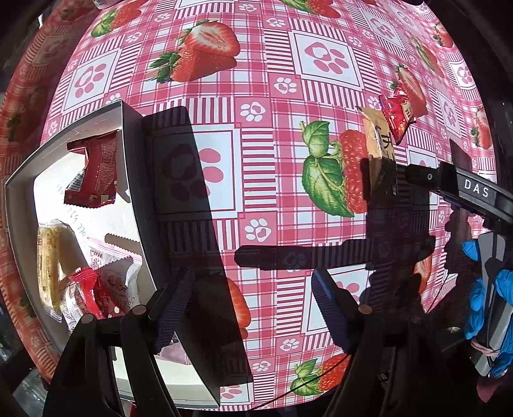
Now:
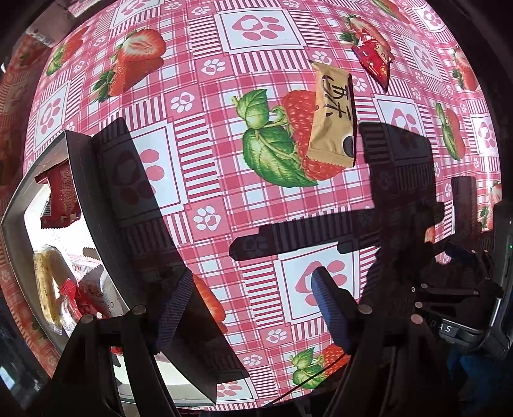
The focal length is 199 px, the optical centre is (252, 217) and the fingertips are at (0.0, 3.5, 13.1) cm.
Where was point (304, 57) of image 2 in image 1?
[361, 99]
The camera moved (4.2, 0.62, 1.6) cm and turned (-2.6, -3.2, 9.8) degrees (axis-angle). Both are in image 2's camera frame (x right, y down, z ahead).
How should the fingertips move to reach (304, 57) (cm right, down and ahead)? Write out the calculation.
Same point in image 1: (361, 99)
Lens distortion: too large to triangulate
Depth ≈ 11.2 cm
Right of the camera ≈ 4.0 cm
Down from the camera ≈ -12.4 cm
Offset = (right, down, depth) − fingertips = (4.0, -12.4, 11.2) − (0.0, 3.5, 13.1) = (4.0, -15.9, -1.9) cm
Would the fingertips close on that exact spot? no
